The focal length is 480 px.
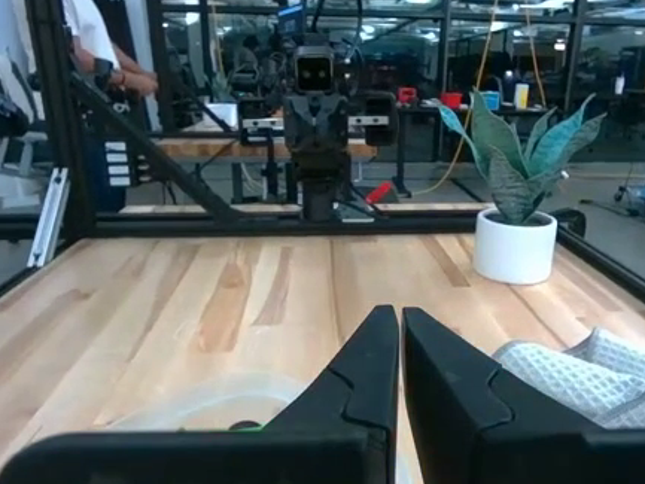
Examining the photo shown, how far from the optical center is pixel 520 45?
4.53 metres

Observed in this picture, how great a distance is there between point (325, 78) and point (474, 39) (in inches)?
181.54

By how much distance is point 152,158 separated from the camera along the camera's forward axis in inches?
28.86

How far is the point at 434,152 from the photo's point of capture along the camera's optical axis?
16.846ft

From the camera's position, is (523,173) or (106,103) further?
(106,103)

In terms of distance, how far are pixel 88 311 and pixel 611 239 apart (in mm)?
3650

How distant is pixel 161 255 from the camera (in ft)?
2.28

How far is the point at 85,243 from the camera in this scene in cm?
74.5

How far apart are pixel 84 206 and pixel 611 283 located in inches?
29.14

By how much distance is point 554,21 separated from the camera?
4.40m

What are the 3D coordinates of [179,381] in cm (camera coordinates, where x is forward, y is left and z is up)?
(41.3, 11.8, -11.6)

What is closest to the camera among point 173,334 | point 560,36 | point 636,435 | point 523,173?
point 636,435

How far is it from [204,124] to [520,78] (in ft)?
12.01

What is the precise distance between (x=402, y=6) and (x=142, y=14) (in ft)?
7.86

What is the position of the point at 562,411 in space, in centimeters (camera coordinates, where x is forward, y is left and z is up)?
(6.0, -3.1, -2.2)

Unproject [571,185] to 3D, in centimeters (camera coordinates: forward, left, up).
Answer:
(481.5, -257.7, 58.8)

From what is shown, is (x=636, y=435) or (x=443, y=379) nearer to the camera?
(x=636, y=435)

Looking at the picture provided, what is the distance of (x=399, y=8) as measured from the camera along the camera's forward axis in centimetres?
462.0

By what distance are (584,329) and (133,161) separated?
1.79 meters

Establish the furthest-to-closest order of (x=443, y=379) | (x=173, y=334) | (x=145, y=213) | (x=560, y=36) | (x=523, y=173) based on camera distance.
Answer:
(x=560, y=36), (x=145, y=213), (x=523, y=173), (x=173, y=334), (x=443, y=379)

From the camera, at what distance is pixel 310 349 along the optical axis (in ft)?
1.50

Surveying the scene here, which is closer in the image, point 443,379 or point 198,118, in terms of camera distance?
point 443,379

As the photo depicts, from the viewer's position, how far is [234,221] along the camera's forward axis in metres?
0.78
